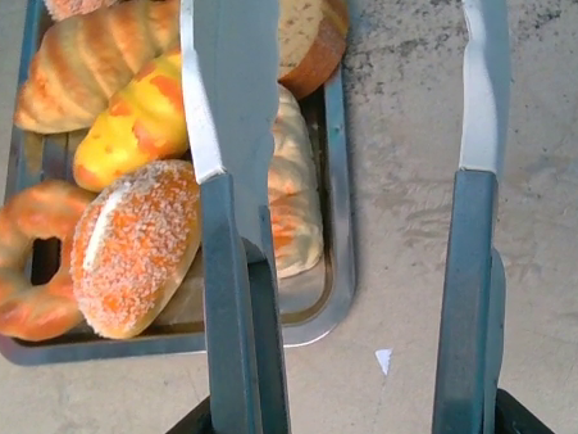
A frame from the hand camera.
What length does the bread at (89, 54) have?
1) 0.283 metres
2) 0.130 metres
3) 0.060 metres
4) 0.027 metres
2
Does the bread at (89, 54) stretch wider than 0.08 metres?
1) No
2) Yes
1
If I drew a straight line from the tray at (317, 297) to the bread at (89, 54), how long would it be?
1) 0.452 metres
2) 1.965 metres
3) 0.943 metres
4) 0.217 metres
4
